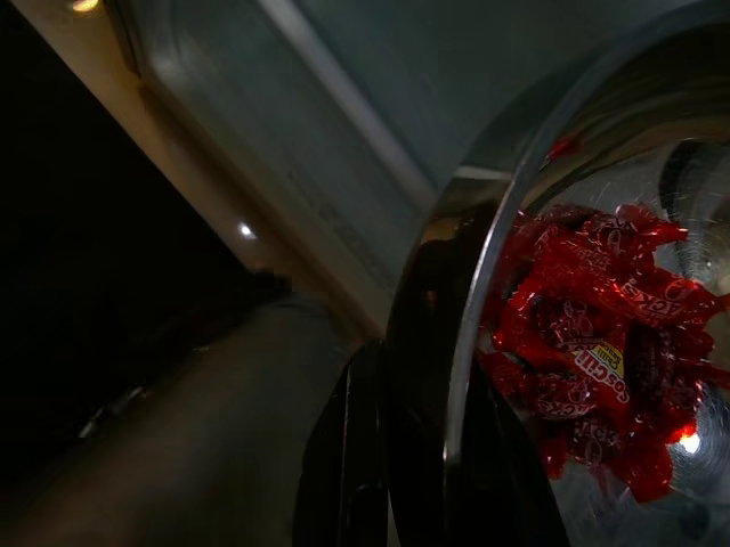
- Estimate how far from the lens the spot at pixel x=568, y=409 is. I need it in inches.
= 5.6
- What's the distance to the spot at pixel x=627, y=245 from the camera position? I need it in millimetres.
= 148
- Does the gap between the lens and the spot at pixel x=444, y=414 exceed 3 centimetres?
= yep
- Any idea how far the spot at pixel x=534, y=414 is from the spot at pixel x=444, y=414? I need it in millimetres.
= 90
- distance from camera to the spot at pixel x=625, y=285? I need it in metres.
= 0.143
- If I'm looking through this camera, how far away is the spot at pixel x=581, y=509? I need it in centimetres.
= 15.5
